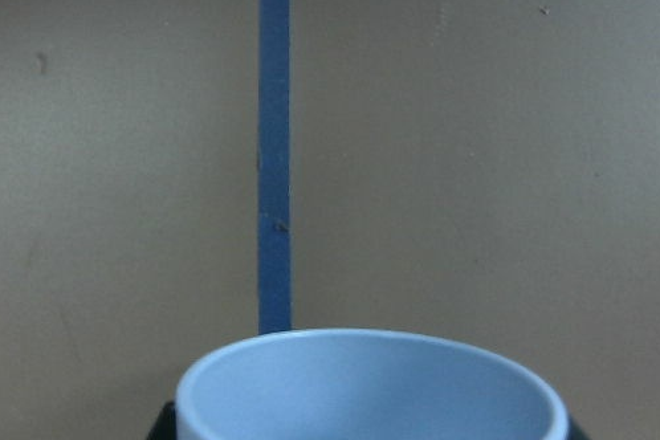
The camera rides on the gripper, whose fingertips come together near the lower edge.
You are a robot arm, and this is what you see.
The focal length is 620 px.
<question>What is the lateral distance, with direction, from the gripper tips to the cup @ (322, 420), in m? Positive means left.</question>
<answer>0.008</answer>
